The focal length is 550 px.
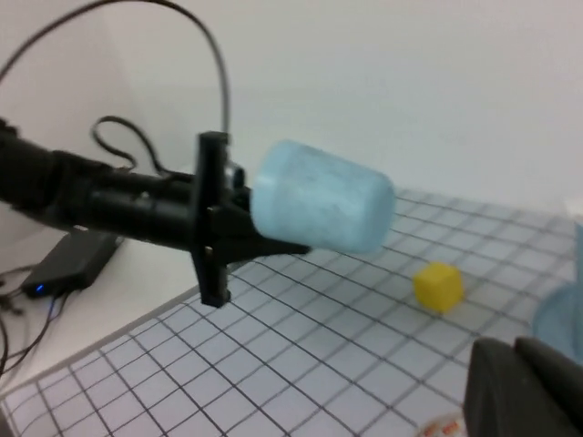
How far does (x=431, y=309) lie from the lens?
1.788 feet

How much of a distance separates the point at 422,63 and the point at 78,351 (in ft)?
1.763

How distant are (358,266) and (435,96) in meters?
0.233

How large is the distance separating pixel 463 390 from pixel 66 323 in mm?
506

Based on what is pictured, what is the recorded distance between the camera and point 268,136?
3.202 ft

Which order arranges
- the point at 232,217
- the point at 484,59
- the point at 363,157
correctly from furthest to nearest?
the point at 363,157, the point at 484,59, the point at 232,217

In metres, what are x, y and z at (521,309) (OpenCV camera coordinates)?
(0.217, 0.078, 0.508)

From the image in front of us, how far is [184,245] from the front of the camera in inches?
16.51

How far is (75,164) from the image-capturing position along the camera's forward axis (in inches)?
17.29

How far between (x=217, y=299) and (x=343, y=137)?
45.6cm

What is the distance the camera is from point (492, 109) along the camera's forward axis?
63.5 centimetres

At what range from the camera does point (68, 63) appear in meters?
1.134

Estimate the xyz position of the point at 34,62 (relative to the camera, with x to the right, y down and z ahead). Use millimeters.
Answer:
(-488, -320, 1088)

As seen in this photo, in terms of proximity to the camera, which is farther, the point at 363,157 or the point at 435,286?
the point at 363,157

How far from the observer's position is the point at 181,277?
0.747m

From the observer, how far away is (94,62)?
1.169 m

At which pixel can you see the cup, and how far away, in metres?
(319, 195), 0.353 metres
